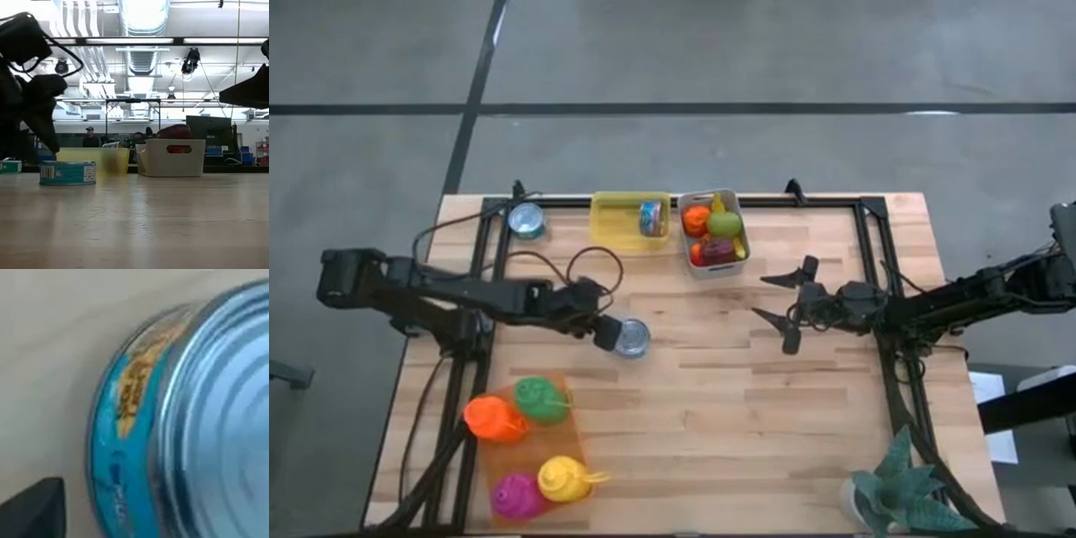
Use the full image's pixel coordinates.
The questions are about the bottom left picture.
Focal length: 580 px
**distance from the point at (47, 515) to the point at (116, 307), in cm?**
7.3 centimeters.

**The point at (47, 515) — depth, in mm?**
88 millimeters.

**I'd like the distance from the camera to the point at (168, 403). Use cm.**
11.7 centimeters.

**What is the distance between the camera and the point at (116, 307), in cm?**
14.8 centimeters.

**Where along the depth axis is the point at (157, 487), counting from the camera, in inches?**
4.5 inches.

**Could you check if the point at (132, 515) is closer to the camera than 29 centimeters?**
Yes.

